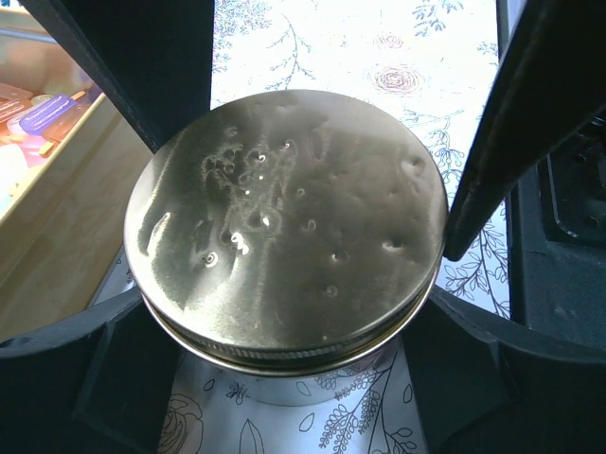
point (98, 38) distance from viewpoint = 83 mm
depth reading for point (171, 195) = 94 mm
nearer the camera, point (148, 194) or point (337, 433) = point (148, 194)
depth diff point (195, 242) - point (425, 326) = -22 mm
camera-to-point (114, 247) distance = 158 mm
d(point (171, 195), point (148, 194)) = 6 mm
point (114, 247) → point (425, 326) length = 128 mm
